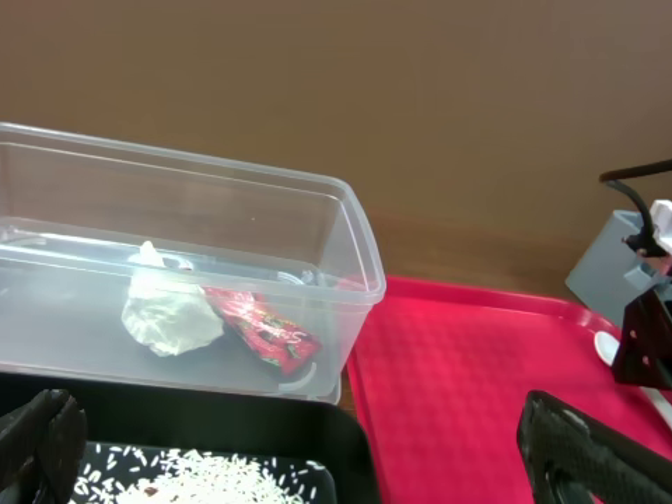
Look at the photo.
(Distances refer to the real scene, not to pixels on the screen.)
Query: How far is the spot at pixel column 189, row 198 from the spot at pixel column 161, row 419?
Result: 212 mm
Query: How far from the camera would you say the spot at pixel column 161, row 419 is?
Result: 251 mm
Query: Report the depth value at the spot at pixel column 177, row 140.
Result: 565 mm
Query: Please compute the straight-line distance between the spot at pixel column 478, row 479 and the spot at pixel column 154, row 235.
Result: 333 mm
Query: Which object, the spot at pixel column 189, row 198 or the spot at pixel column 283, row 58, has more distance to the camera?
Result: the spot at pixel column 283, row 58
